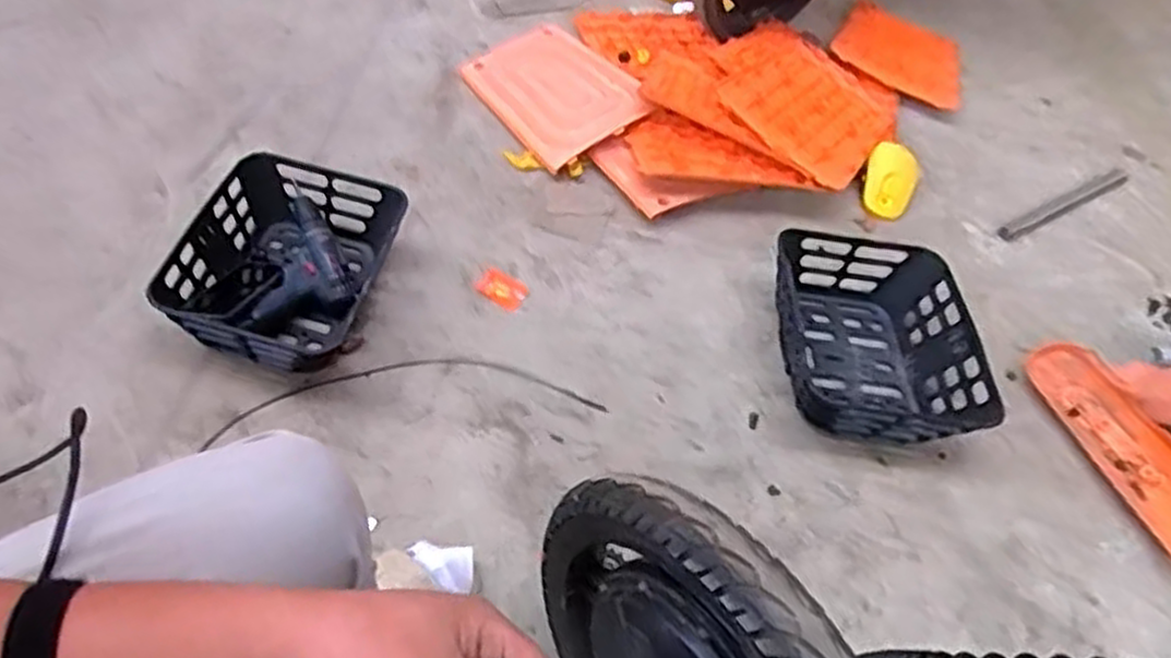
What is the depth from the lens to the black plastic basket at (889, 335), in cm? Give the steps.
Edges: (779, 338), (981, 340)
Actual span parallel to the image plane ≈ 30.3 cm
Span in pixels = √((981 - 779)² + (340 - 338)²) = 202 px
Focal length ≈ 810 px
Depth = focal length · actual span / span in pixels = 810 · 30.3 / 202 = 121.5 cm
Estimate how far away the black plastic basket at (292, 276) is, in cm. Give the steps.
Edges: (310, 163), (235, 355)
Actual span parallel to the image plane ≈ 30.3 cm
Span in pixels = √((310 - 235)² + (355 - 163)²) = 206 px
Depth = focal length · actual span / span in pixels = 810 · 30.3 / 206 = 119.1 cm
